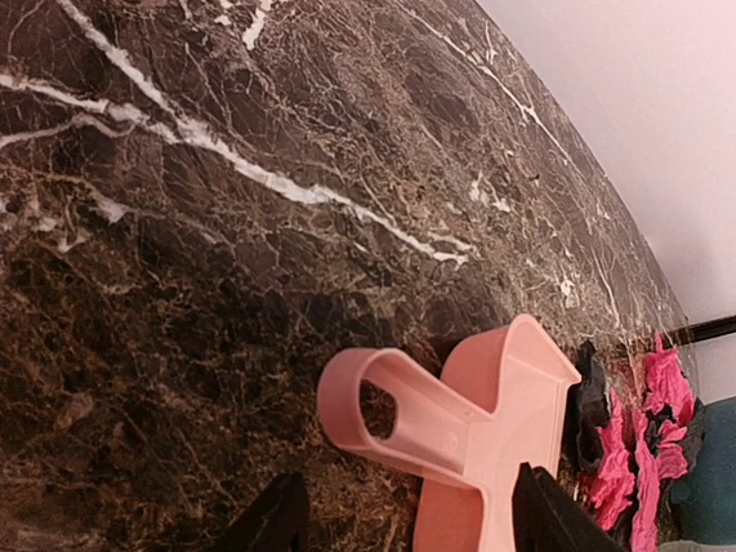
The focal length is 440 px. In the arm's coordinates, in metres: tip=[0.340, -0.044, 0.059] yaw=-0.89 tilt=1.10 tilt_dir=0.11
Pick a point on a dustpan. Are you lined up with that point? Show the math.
Dustpan: at (468, 424)
Going straight down, the gripper lands at: (297, 479)
Gap right in the image: about 0.048 m
Gap up in the image: about 0.018 m
Image right, in the arm's axes = (cos(yaw), sin(yaw)) = (cos(-0.89), sin(-0.89)) = (0.629, -0.777)
Image up, in the arm's axes = (-sin(yaw), cos(yaw)) = (0.777, 0.629)
Move = gap right * image right + gap up * image up = 0.048 * (0.629, -0.777) + 0.018 * (0.777, 0.629) = (0.044, -0.026) m
New position = tip + move = (0.340, -0.044) + (0.044, -0.026) = (0.384, -0.070) m
Length of the move = sqrt(0.044^2 + (-0.026)^2) = 0.051 m
Lined up (within 0.02 m)? 0.051 >= 0.02, so no
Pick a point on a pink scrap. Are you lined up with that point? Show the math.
Pink scrap: at (611, 488)
Going straight down, the gripper lands at: (297, 479)
Gap right in the image: about 0.218 m
Gap up in the image: about -0.027 m
Image right, in the arm's axes = (cos(yaw), sin(yaw)) = (cos(-0.89), sin(-0.89)) = (0.629, -0.777)
Image up, in the arm's axes = (-sin(yaw), cos(yaw)) = (0.777, 0.629)
Move = gap right * image right + gap up * image up = 0.218 * (0.629, -0.777) + (-0.027) * (0.777, 0.629) = (0.116, -0.186) m
New position = tip + move = (0.340, -0.044) + (0.116, -0.186) = (0.456, -0.230) m
Length of the move = sqrt(0.116^2 + (-0.186)^2) = 0.219 m
Lined up (within 0.02 m)? 0.219 >= 0.02, so no
